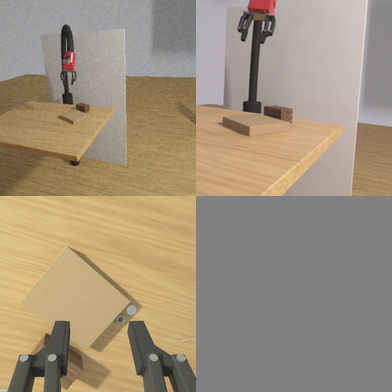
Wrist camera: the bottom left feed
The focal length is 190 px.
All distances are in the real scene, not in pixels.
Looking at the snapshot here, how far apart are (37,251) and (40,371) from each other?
0.883 ft

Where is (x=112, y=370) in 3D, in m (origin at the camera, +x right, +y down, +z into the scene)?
(0.031, 0.161, 0.409)

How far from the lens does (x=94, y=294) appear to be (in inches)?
13.51

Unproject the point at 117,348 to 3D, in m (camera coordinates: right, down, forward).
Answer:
(0.040, 0.111, 0.399)

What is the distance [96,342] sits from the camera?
0.390m

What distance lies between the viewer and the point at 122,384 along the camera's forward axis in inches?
16.51

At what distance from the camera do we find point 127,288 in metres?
0.374

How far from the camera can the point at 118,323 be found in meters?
0.387

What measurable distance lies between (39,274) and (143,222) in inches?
8.20

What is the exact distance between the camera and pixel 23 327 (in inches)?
14.24

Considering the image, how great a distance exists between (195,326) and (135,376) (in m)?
0.161

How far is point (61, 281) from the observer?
1.082 feet

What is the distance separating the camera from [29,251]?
1.096ft

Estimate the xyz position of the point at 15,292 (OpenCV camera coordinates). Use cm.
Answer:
(-15.0, -0.3, 34.5)

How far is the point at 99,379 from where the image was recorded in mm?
409

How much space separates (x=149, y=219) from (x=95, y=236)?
0.328 ft
